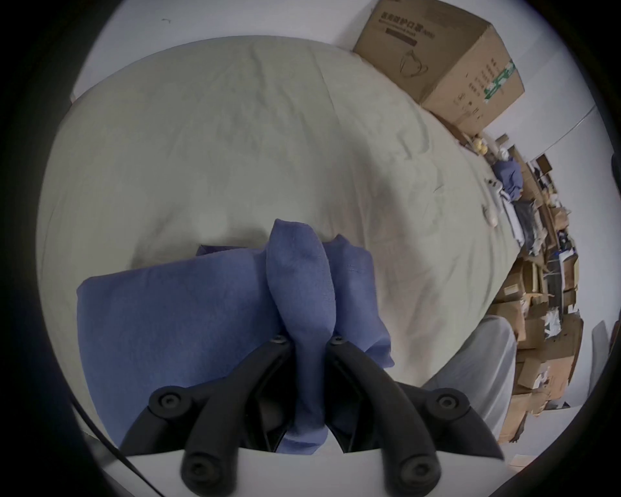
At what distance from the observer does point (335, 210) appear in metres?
0.175

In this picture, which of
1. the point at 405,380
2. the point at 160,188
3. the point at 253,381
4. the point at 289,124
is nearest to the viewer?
the point at 253,381

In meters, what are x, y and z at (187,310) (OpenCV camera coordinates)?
(-0.075, 0.037, 0.091)

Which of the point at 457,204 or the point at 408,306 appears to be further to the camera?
the point at 457,204

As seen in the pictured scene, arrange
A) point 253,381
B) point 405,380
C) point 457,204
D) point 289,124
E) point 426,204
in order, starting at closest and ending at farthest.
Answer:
point 253,381
point 405,380
point 289,124
point 426,204
point 457,204

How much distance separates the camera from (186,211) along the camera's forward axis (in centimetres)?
13.5

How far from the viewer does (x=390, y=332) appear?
15.9cm

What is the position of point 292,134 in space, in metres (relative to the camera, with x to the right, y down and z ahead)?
(-0.022, -0.139, 0.193)

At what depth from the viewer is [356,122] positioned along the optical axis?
242 millimetres

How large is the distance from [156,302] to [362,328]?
135 mm

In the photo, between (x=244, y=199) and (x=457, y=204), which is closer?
(x=244, y=199)

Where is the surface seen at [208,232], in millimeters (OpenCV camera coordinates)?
(-84, -13, 136)

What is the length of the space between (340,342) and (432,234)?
208 mm

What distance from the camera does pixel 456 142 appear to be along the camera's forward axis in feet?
1.357

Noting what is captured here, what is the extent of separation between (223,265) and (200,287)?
0.066 ft

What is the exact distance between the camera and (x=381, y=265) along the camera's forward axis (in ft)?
0.568

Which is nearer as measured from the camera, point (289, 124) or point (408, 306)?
point (408, 306)

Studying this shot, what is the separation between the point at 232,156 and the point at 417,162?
0.943 feet

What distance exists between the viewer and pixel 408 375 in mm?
156

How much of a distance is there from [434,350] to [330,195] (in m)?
0.226

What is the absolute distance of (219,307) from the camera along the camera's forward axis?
0.318ft

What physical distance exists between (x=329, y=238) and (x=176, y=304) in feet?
0.430

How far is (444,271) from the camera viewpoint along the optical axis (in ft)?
0.654
